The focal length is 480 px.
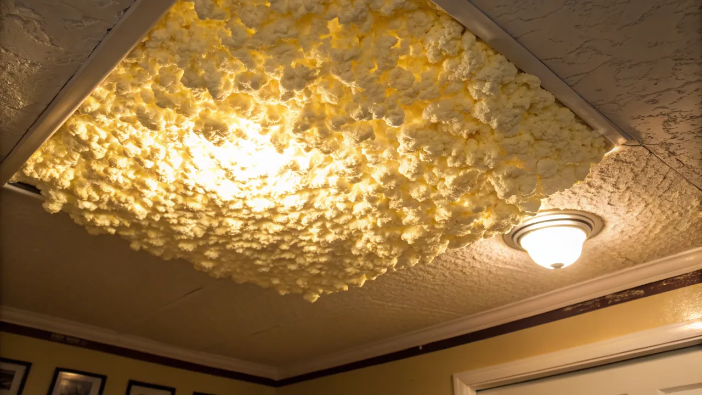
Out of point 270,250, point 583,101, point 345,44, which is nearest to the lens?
point 345,44

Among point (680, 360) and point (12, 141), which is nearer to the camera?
point (12, 141)

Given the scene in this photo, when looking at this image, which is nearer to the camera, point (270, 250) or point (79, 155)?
point (79, 155)

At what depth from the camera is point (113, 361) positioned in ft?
10.7

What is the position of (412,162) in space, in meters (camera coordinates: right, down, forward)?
(0.18, -0.10, 1.41)

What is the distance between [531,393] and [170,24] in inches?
99.8

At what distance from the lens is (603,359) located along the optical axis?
2.35 m

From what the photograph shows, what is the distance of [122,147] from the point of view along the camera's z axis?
151cm

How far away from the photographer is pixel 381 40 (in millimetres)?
1110

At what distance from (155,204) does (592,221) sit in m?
1.70

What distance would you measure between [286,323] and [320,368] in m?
0.89

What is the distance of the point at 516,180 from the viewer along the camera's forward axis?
4.67 feet

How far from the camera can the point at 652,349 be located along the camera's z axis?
222 centimetres

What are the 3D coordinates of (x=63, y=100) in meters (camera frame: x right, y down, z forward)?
(-0.81, -0.27, 1.35)

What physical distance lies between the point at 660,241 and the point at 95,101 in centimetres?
226

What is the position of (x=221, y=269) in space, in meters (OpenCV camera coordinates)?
(-0.57, 0.32, 2.10)

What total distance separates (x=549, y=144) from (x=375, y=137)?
50cm

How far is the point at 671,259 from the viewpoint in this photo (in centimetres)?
221

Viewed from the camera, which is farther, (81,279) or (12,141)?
(81,279)

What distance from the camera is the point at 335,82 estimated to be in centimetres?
123

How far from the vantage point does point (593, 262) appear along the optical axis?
2279 mm

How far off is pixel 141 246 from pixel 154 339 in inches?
68.1

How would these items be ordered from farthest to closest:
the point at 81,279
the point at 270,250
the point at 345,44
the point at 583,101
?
the point at 81,279, the point at 270,250, the point at 583,101, the point at 345,44
